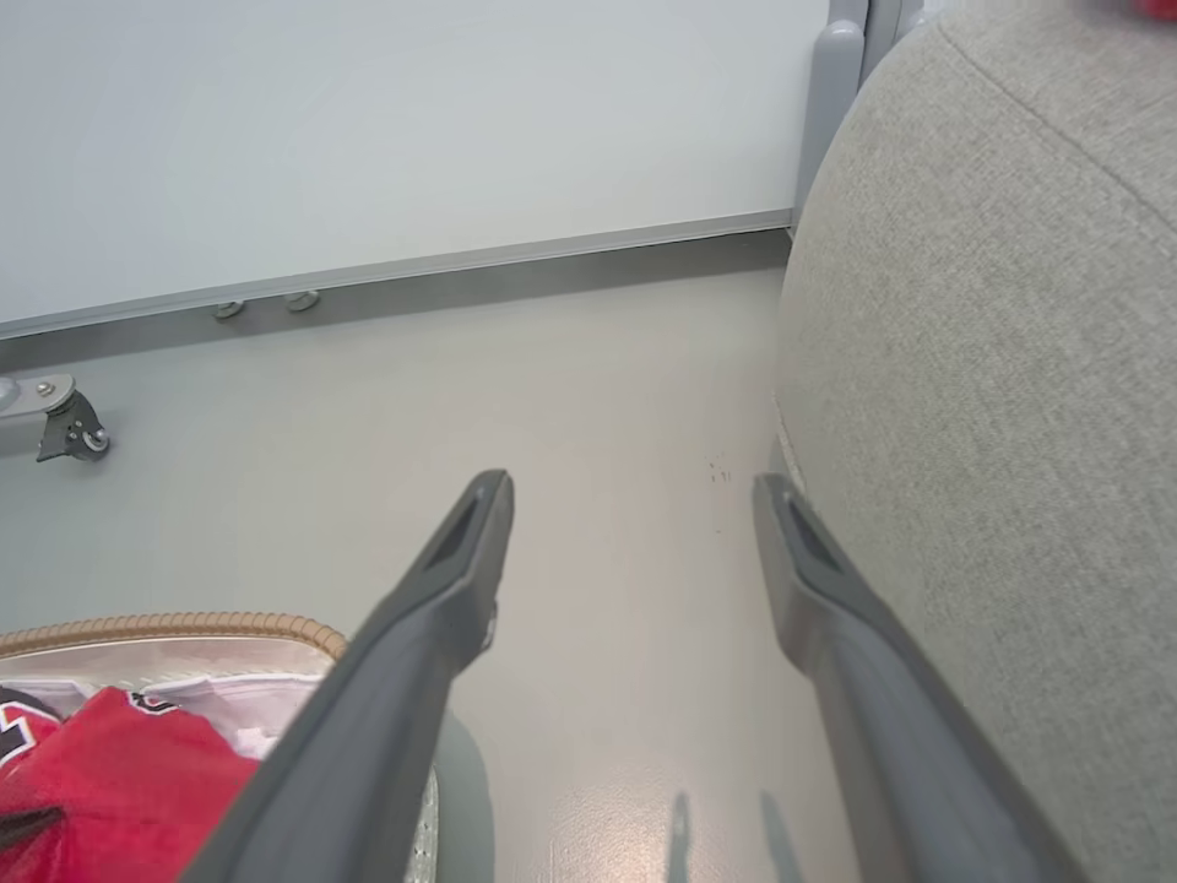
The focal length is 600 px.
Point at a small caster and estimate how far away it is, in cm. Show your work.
Location: (74, 431)
Edge pixels: (73, 391), (73, 456)
Size in pixels = 456 − 391 = 65 px
True size ≈ 6.7 cm
Depth = focal length × true size / size in pixels = 600 × 6.7 / 65 = 61.8 cm
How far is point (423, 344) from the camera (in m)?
0.677
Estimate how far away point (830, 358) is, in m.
0.277
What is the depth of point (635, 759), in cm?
39.7
